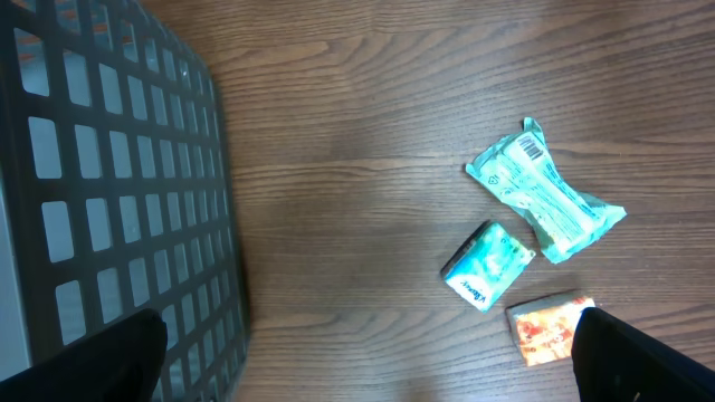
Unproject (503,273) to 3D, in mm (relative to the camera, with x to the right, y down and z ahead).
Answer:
(135, 66, 338)

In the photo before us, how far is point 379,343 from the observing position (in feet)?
1.269

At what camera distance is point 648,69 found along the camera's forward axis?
33.7 cm

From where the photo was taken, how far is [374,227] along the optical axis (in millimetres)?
378

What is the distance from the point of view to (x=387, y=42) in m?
0.363

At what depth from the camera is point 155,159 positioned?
231mm

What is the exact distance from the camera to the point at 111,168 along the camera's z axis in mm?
187

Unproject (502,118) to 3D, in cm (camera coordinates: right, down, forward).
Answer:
(14.1, -8.2, 35.5)

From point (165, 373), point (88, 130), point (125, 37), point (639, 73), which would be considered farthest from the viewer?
point (639, 73)

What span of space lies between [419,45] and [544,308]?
28.2 centimetres

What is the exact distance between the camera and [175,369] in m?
0.089

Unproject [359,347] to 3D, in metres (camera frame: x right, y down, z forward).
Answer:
(0.000, 0.157, 0.390)

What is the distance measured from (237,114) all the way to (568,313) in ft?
1.250

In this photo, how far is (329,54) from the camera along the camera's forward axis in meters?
0.370

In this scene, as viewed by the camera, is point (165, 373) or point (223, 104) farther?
point (223, 104)

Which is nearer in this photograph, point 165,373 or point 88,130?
point 165,373

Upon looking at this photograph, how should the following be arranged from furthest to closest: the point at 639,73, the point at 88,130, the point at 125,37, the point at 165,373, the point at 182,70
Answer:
the point at 639,73, the point at 182,70, the point at 125,37, the point at 88,130, the point at 165,373

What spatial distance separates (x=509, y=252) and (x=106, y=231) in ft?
1.019

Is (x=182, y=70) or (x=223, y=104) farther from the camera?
(x=223, y=104)

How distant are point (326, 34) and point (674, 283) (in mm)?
421

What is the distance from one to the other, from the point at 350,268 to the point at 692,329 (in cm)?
33.9

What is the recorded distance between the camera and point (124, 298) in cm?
18.5
